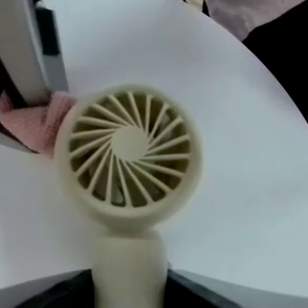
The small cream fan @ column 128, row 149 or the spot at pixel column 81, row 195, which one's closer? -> The spot at pixel column 81, row 195, by the look of it.
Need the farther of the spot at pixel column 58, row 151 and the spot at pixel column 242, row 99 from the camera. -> The spot at pixel column 242, row 99 is further.
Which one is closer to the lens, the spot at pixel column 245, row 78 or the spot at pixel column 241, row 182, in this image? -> The spot at pixel column 241, row 182 is closer.
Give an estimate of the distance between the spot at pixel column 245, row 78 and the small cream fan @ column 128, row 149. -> Approximately 12.7 cm.
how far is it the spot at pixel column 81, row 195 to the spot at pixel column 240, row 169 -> They're about 11.3 cm apart.
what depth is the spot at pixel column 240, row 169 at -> 11.7 cm.
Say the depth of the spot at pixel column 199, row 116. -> Its depth is about 12.2 cm.
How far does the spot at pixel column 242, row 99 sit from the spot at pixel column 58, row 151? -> Approximately 14.2 cm.
